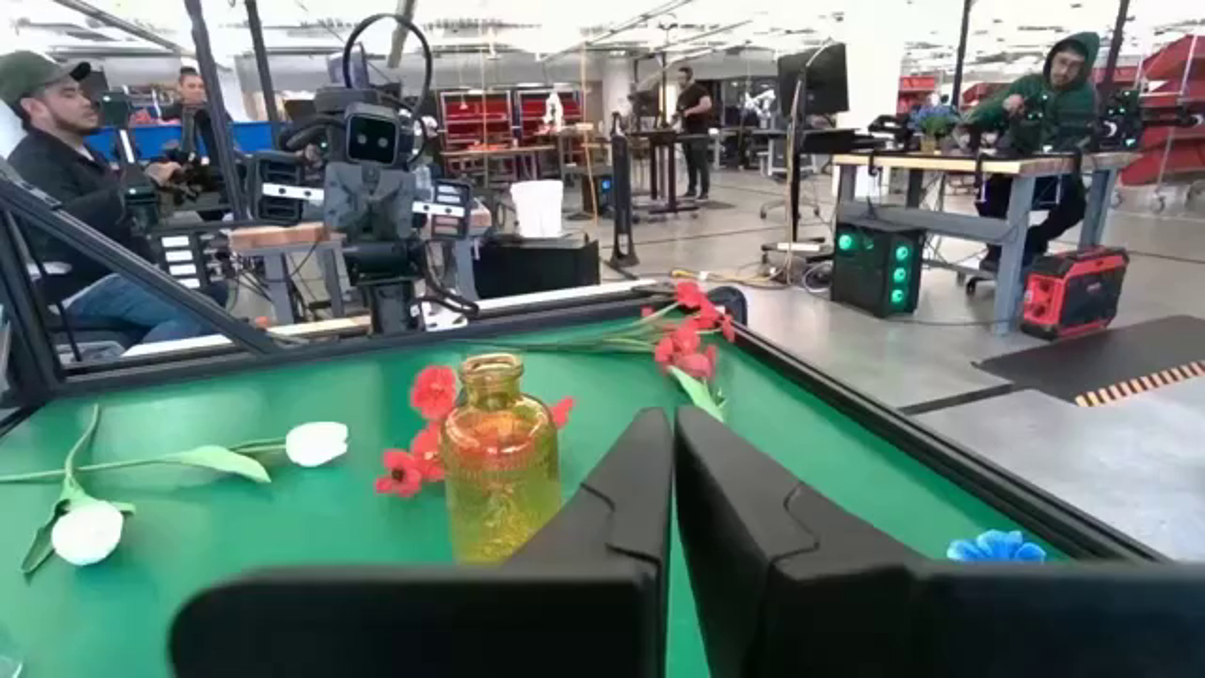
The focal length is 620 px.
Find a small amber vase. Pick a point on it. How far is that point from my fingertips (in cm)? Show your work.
Where the fingertips would meet: at (665, 444), depth: about 10.9 cm
Small amber vase: at (499, 432), depth: about 30.6 cm
Ahead = object depth - fingertip depth = 30.6 - 10.9 = 19.7 cm
Right of the fingertips: about -6.3 cm
Down from the fingertips: about 2.7 cm
Distance = sqrt(ahead^2 + right^2 + down^2) = sqrt(19.7^2 + (-6.3)^2 + 2.7^2) = 20.9 cm
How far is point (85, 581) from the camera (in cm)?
36.0
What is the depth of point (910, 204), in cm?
333.1
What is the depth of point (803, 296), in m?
3.68
